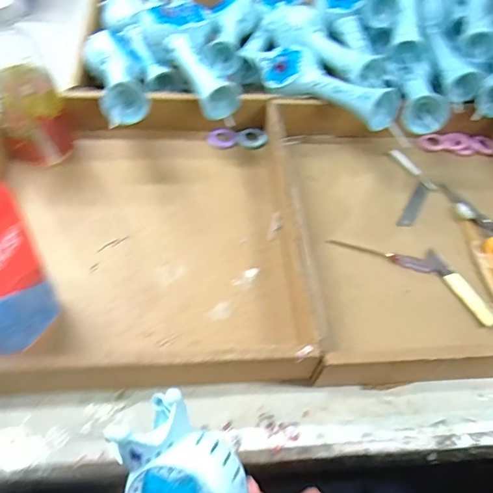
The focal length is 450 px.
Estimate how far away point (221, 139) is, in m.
0.61
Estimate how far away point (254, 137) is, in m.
0.61
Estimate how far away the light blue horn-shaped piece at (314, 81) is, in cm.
59.6
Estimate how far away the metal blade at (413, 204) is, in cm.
56.6
